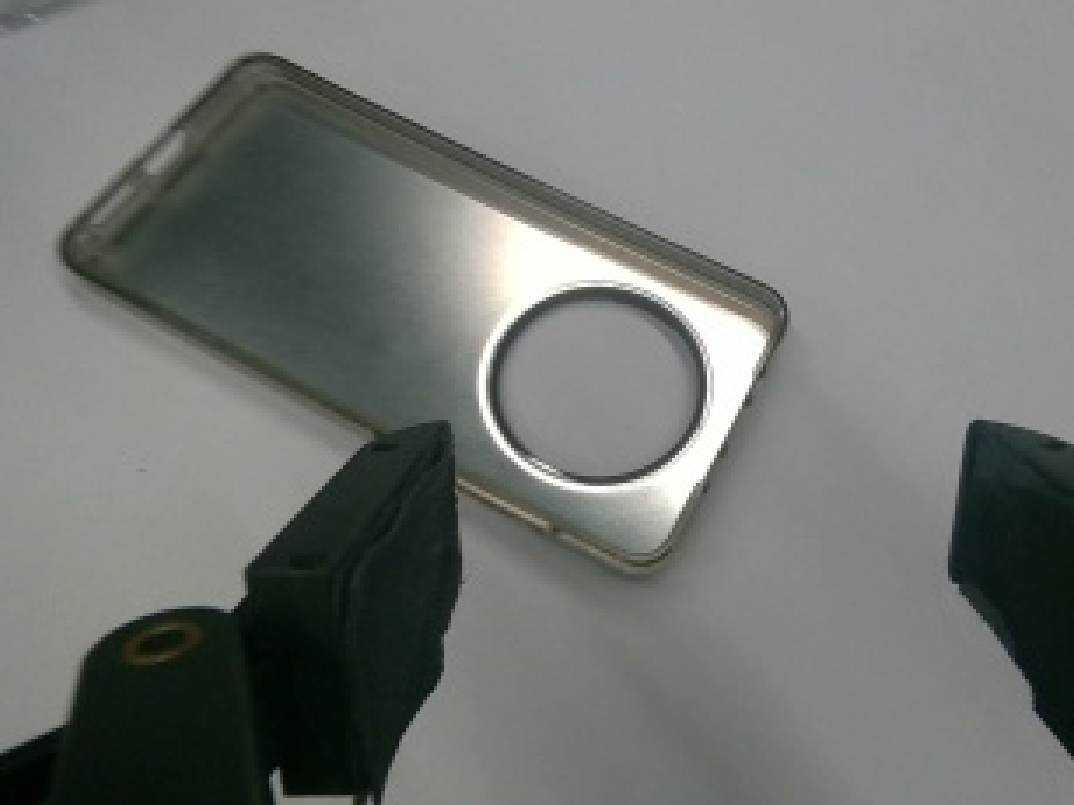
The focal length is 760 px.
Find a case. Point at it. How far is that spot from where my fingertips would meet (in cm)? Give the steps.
Where the fingertips would meet: pixel (698, 464), depth ≈ 11.2 cm
Case: pixel (334, 264), depth ≈ 19.6 cm
Forward = object depth - fingertip depth = 19.6 - 11.2 = 8.4 cm
Right of the fingertips ≈ -8.7 cm
Down from the fingertips ≈ -4.7 cm
Distance = sqrt(forward^2 + right^2 + down^2) = sqrt(8.4^2 + (-8.7)^2 + (-4.7)^2) = 13.0 cm
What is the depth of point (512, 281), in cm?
19.8
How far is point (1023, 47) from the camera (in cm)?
24.5
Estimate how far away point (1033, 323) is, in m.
0.208
